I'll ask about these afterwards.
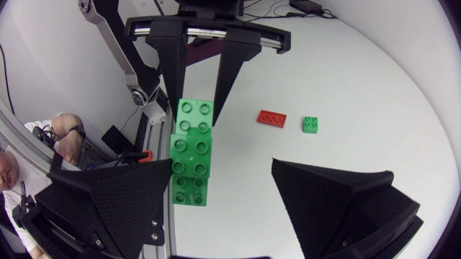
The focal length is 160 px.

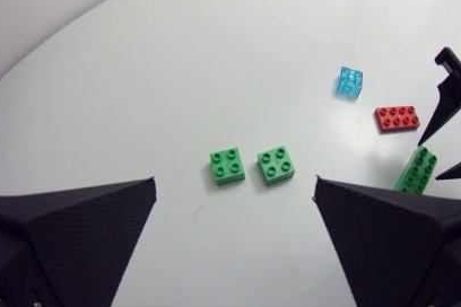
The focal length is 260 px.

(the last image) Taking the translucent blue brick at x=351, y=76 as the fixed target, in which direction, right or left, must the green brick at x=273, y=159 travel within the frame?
right
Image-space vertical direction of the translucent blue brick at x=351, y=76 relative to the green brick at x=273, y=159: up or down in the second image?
up
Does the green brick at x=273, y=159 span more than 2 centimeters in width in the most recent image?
Yes
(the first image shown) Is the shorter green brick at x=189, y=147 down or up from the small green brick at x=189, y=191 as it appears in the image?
up
